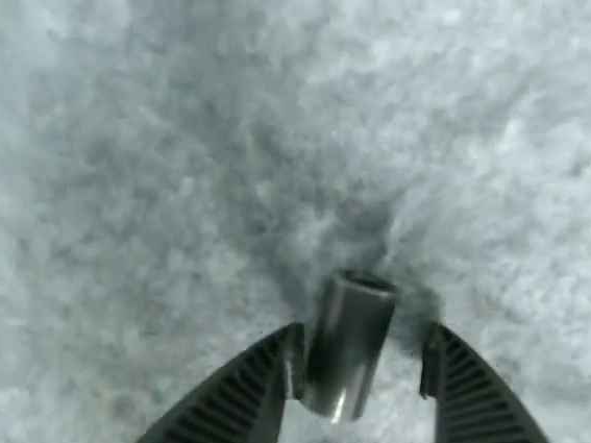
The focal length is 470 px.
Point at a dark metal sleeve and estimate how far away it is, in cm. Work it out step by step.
Pixel: (355, 302)
Opposite edges: (324, 415), (368, 274)
Size in pixels = √((368 - 324)² + (415 - 274)²) = 148 px
Real size ≈ 3.9 cm
Depth = focal length × real size / size in pixels = 470 × 3.9 / 148 = 12.4 cm
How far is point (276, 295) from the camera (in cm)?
13.2
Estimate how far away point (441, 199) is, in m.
0.12
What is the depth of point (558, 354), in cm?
12.3
